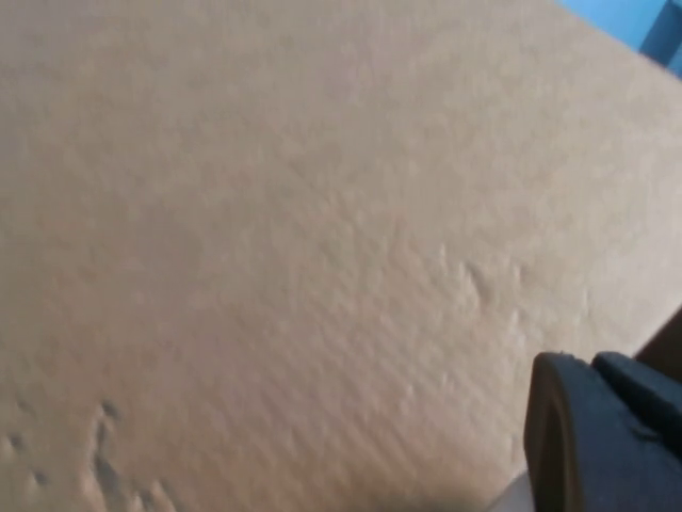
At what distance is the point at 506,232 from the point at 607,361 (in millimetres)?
73

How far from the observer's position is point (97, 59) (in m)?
0.195

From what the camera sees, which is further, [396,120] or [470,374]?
[396,120]

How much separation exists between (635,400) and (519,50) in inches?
6.94

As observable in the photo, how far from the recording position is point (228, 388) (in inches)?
5.31

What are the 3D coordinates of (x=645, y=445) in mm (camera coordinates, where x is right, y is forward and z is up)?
(39, 85, -24)

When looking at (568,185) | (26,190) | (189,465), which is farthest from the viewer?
(568,185)

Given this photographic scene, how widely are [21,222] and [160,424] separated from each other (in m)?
0.062

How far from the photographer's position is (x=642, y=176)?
20.8 centimetres

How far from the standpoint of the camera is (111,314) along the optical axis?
141 millimetres

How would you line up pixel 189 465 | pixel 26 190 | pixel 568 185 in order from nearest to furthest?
pixel 189 465
pixel 26 190
pixel 568 185

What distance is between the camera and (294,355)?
143mm

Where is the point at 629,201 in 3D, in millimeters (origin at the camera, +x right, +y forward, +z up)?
(87, 199, 19)

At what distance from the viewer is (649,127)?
0.225 meters

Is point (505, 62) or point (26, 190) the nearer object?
point (26, 190)

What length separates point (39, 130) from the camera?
0.564 feet

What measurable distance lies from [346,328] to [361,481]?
0.117ft

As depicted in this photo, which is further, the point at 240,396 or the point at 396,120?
the point at 396,120

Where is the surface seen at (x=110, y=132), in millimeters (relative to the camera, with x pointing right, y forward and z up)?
(-63, 176, 35)

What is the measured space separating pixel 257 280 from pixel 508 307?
0.063 meters

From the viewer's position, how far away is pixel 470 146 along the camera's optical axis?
0.661ft

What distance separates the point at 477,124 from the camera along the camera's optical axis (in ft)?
0.686

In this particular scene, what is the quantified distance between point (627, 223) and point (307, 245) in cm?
9.7
